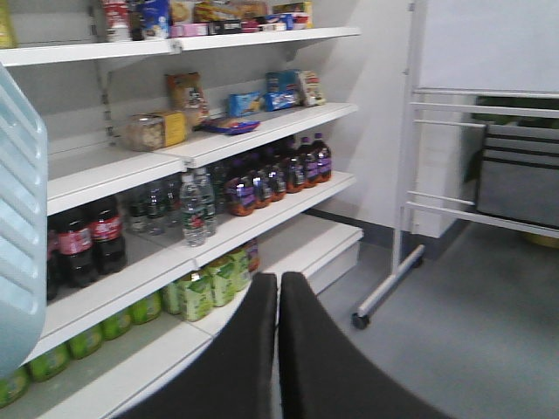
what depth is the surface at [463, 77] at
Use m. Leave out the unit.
1.33

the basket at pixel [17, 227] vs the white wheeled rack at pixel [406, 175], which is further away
white wheeled rack

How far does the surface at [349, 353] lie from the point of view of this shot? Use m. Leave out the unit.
0.08

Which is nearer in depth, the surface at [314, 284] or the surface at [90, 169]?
surface at [90, 169]

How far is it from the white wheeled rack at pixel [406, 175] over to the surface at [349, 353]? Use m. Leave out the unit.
1.52

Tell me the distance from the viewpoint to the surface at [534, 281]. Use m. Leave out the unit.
1.77

